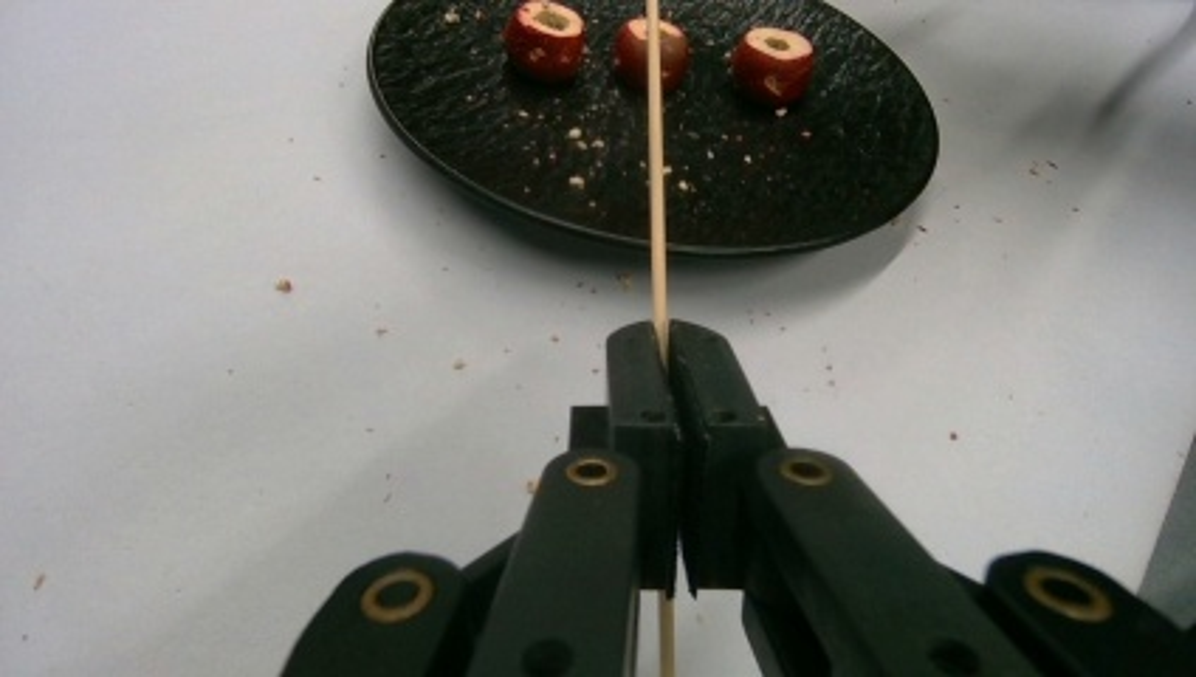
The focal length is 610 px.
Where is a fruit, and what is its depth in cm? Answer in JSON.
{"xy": [774, 49], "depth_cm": 23.2}
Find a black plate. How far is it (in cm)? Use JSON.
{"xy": [785, 181], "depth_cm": 20.9}
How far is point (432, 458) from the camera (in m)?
0.145
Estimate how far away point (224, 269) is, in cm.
17.3
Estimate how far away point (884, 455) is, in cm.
16.0
